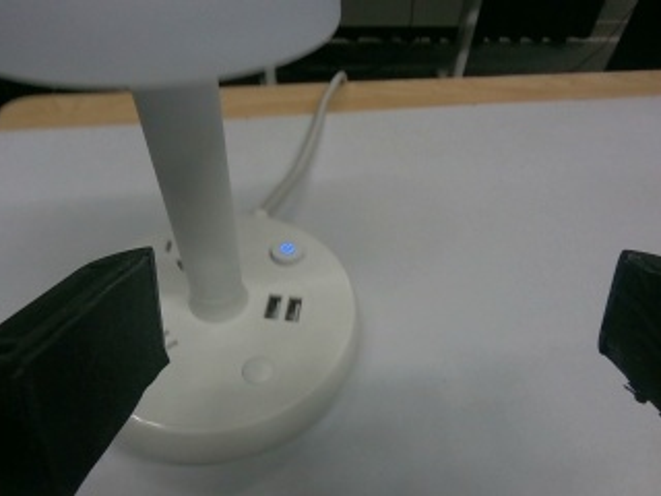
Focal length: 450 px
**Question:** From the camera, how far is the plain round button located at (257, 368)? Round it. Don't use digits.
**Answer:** Seventeen centimetres

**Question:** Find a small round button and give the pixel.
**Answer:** (284, 251)

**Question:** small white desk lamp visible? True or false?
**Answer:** True

